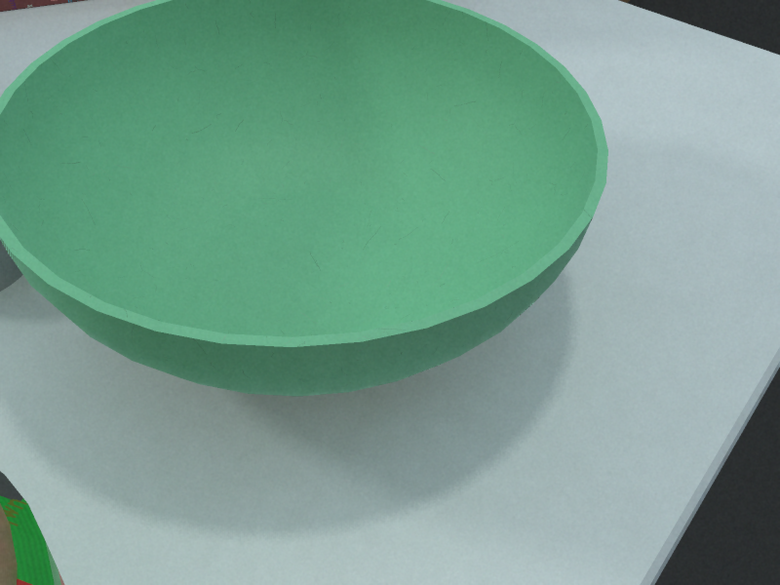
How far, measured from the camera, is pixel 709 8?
5.881ft

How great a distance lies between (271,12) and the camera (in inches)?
12.77

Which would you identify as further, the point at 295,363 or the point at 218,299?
the point at 218,299

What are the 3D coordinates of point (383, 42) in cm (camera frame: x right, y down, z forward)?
(-0.2, -9.0, 32.8)

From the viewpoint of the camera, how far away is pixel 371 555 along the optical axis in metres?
0.226

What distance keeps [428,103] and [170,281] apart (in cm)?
11.3

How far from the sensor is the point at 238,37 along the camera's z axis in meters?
0.325

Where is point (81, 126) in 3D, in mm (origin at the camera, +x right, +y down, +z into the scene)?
(-100, -54, 293)

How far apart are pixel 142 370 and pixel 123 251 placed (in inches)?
1.67

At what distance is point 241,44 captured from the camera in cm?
32.6

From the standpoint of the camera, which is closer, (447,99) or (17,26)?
(447,99)

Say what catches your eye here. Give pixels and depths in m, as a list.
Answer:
- bowl (296, 186): 0.323 m

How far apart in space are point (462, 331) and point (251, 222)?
0.121 meters

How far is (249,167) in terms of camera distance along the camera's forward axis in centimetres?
32.6

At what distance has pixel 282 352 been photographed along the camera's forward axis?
0.653ft

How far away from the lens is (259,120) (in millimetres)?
331

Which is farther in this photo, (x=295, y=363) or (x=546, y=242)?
(x=546, y=242)

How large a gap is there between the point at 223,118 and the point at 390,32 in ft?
0.221
